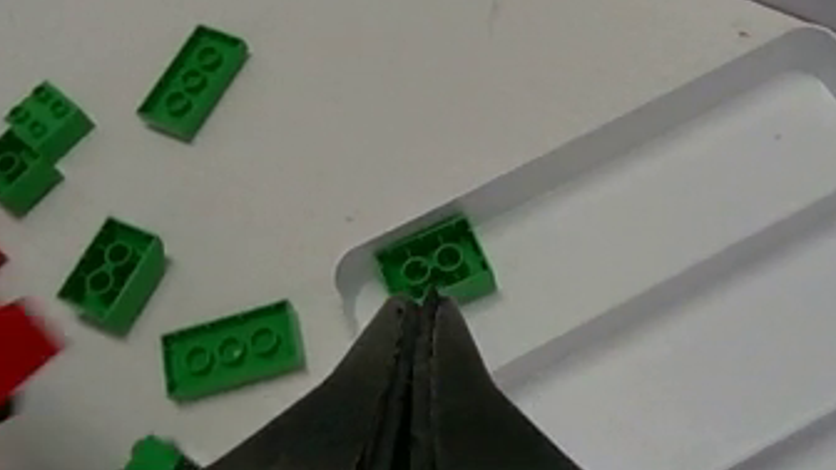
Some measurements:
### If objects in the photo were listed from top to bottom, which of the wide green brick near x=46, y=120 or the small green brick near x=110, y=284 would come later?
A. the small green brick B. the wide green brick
A.

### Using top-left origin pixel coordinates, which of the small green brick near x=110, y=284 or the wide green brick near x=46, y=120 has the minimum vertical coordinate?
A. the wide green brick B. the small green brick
A.

